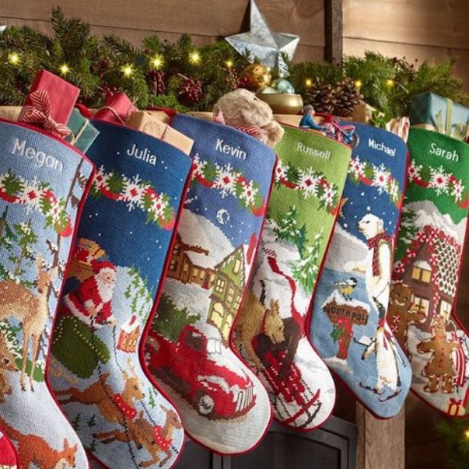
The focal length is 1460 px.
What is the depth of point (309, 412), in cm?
218.1
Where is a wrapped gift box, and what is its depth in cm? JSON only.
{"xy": [159, 131], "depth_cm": 195.3}
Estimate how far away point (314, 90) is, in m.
2.361
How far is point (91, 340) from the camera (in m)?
1.920
